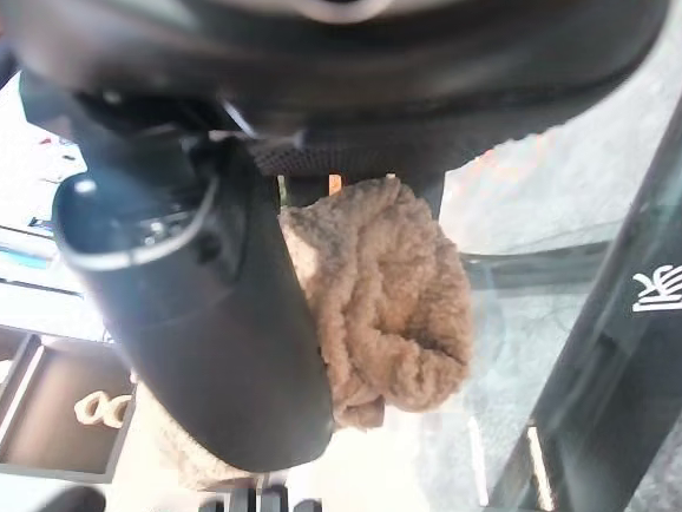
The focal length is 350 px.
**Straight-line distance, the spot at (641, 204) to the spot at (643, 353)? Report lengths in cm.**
About 8.2 cm

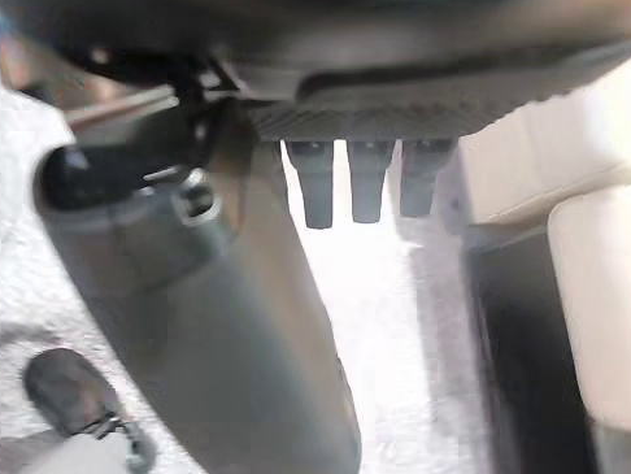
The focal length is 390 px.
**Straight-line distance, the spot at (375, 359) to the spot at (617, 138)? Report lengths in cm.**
About 46.0 cm

